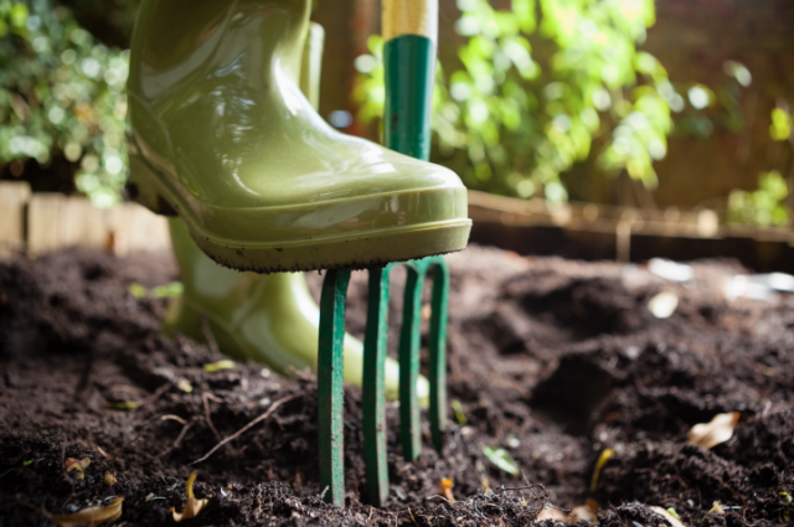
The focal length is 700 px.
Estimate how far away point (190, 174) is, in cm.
51.9
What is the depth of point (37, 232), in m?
1.134
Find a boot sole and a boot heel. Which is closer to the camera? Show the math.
Boot sole: at (304, 247), depth ≈ 46.2 cm
Boot heel: at (145, 187), depth ≈ 58.7 cm
Comparison: 46.2 < 58.7
Closer: boot sole
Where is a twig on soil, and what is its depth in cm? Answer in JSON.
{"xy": [246, 427], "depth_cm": 55.2}
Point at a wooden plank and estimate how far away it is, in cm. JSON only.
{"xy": [44, 222], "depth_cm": 114.4}
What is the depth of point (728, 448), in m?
0.573
